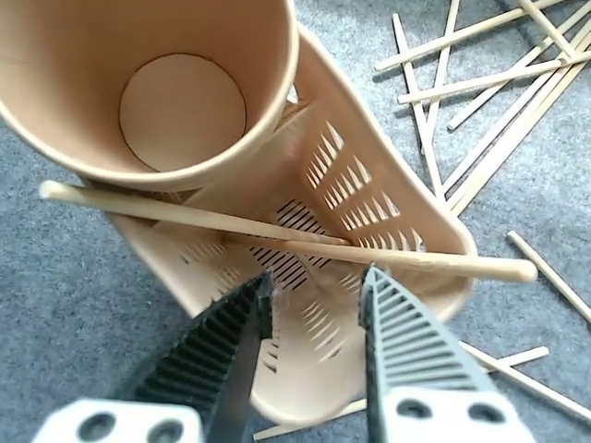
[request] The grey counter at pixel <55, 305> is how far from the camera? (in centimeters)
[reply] 26.6 cm
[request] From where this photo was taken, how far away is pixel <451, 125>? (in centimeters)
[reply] 27.5 cm
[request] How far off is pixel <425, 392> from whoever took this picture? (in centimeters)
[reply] 7.8 cm
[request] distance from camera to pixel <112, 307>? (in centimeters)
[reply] 26.6 cm
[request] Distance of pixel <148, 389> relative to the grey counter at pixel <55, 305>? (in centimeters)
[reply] 21.9 cm
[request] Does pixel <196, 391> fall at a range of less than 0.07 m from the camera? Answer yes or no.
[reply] No
